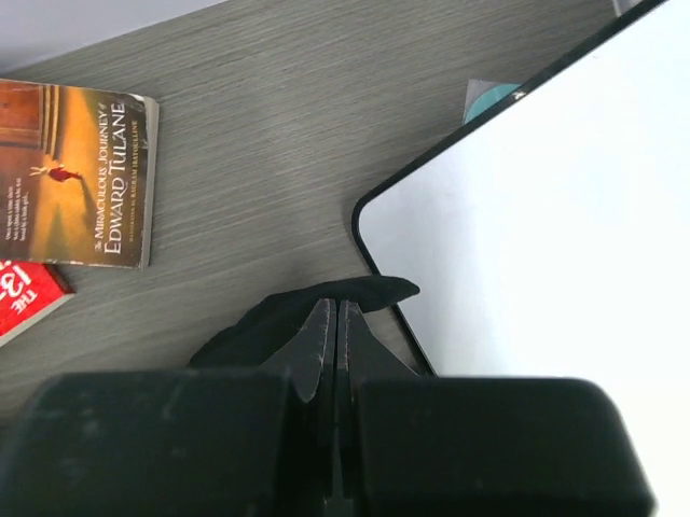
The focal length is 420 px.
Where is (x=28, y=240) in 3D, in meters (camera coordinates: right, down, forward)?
(-0.231, -0.013, 0.303)

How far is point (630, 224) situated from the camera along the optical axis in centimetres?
19.3

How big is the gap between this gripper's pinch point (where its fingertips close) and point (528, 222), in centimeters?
12.7

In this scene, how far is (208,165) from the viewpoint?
0.323m

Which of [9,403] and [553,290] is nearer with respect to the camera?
[553,290]

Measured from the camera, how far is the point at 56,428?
0.032 metres

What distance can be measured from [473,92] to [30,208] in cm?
33.4

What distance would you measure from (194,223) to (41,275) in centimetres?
12.0

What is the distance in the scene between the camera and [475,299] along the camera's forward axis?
0.829 ft

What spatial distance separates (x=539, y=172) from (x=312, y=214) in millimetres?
164

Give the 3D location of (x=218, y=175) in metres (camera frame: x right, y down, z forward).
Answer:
(-0.098, -0.064, 0.323)

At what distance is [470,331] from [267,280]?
0.500 ft

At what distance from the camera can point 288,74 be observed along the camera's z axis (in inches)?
12.52

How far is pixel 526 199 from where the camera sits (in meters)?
0.218

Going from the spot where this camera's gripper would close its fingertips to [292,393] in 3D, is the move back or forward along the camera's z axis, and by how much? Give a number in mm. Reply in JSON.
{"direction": "back", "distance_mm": 108}

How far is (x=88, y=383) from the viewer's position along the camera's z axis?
1.35 inches

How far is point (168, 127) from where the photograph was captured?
0.324 metres

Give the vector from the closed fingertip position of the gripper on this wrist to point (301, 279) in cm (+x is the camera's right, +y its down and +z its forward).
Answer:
(-3.2, -0.2, 17.1)

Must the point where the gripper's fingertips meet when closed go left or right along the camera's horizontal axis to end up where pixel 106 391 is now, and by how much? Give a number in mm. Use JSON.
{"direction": "left", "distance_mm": 17}

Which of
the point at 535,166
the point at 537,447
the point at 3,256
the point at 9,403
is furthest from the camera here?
the point at 9,403

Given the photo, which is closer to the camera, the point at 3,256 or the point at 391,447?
the point at 391,447

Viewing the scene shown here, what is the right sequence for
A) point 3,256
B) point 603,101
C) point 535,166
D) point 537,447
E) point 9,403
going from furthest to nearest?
1. point 9,403
2. point 3,256
3. point 535,166
4. point 603,101
5. point 537,447

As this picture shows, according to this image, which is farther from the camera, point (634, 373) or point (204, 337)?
point (204, 337)

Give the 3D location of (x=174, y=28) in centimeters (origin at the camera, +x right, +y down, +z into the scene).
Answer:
(-13.3, -17.7, 32.2)

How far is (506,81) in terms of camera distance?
1.013 feet

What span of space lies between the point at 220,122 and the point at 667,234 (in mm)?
291

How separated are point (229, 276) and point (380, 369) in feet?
0.848
